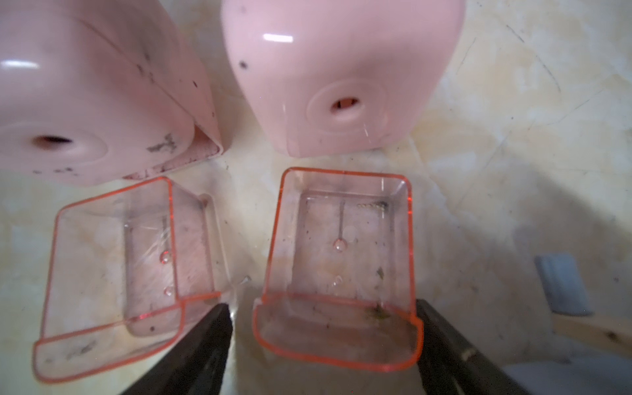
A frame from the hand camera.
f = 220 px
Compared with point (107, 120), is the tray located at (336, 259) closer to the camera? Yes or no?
no
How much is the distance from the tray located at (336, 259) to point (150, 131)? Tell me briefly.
I'd say 9.1 cm.
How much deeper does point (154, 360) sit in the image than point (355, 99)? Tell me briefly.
About 3.7 cm further away.
